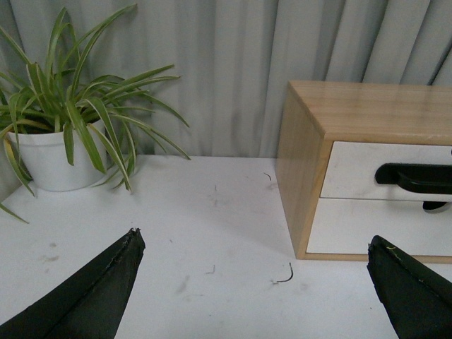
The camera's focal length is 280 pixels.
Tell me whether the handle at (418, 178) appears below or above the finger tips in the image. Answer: above
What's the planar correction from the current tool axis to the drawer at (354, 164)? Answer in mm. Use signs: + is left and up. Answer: (-146, -90)
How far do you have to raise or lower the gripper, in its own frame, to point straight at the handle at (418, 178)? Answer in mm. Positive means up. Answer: -100
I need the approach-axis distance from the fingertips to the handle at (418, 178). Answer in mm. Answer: 204
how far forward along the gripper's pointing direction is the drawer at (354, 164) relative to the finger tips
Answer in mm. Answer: 222
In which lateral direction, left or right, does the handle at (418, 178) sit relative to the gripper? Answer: right
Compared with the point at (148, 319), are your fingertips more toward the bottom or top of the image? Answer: top
